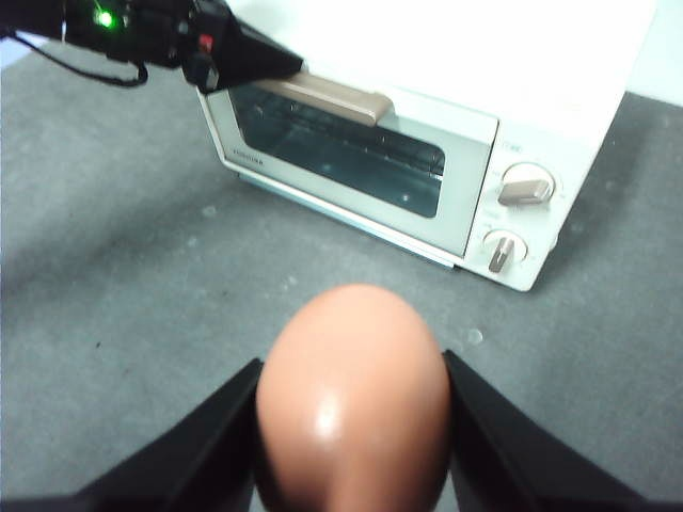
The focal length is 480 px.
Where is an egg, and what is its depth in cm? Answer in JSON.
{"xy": [354, 388], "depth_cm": 8.5}
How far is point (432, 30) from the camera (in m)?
0.382
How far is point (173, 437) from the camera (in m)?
0.082
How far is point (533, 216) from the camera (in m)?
0.370
